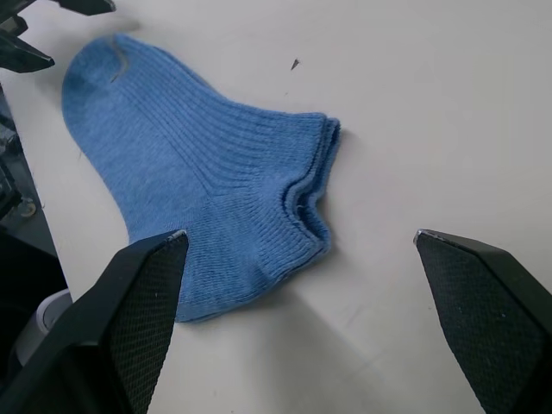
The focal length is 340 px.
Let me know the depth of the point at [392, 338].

Around 108 mm.

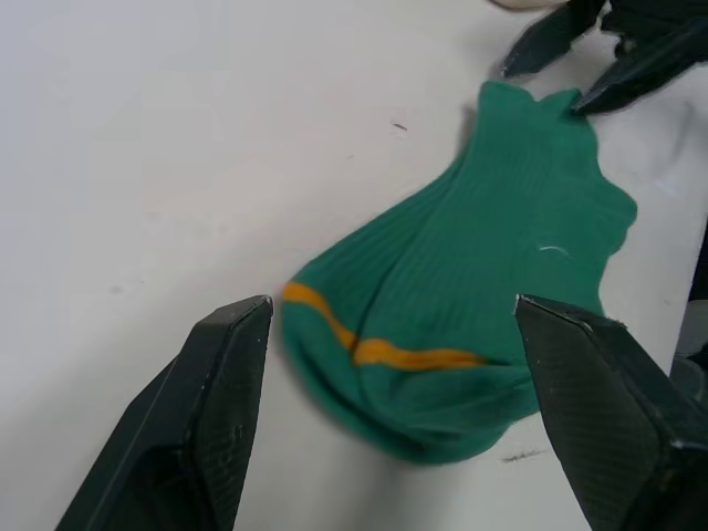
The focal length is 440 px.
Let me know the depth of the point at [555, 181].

Around 219 mm.

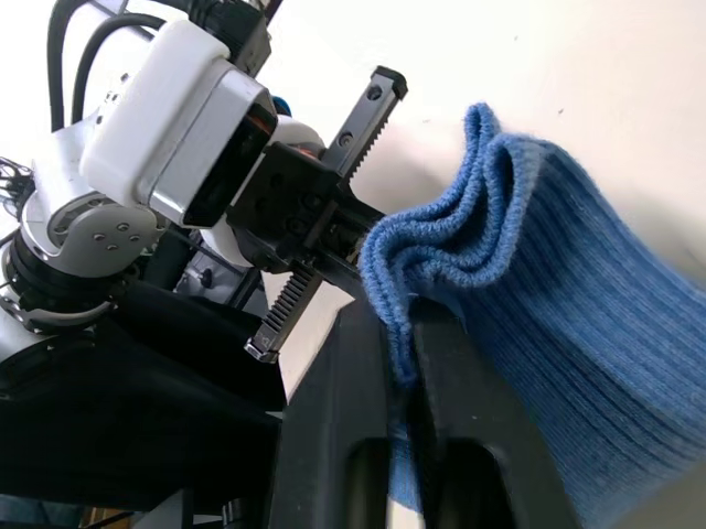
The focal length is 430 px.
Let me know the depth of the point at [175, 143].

Around 101 mm.

